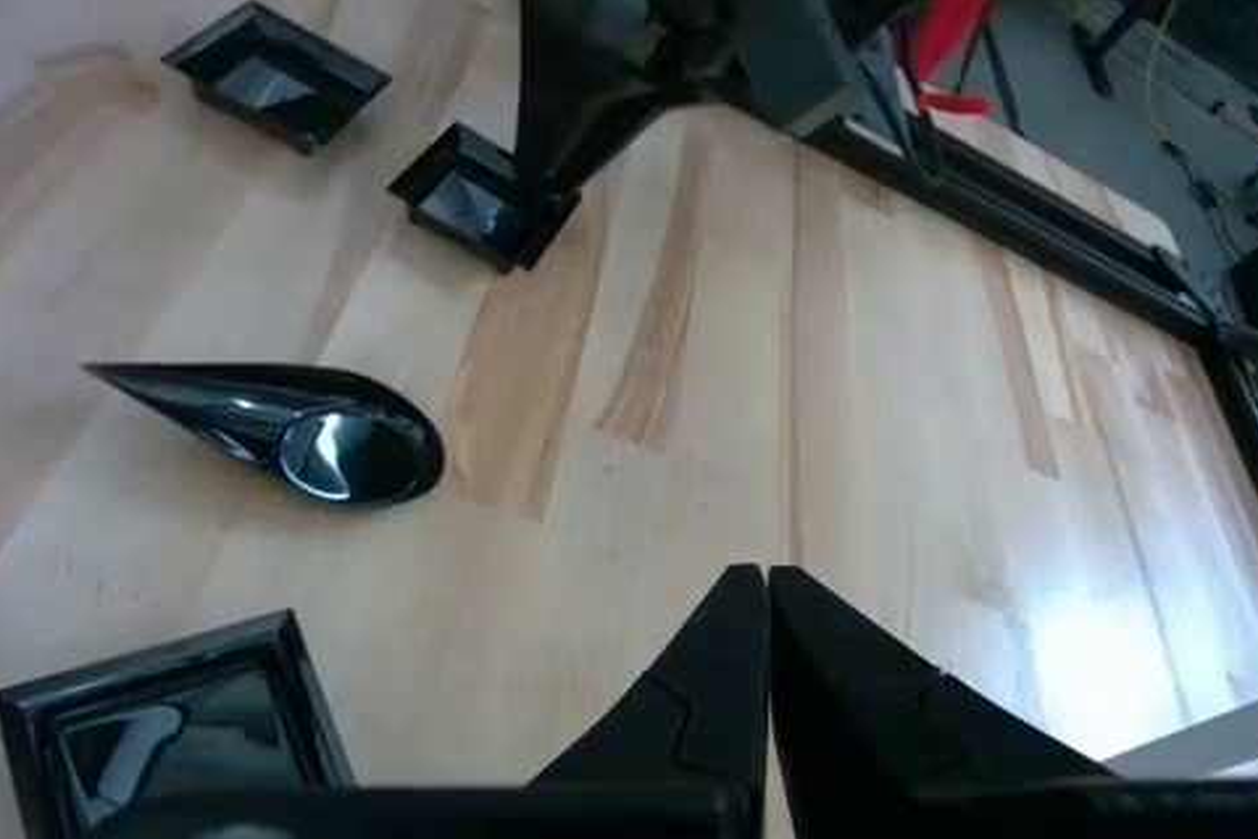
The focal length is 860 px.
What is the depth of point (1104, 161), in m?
3.382
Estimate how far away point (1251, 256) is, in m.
3.271
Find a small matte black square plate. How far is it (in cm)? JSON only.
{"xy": [501, 211], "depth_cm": 35.5}
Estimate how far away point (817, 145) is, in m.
0.532
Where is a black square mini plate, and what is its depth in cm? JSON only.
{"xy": [185, 719], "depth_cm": 20.5}
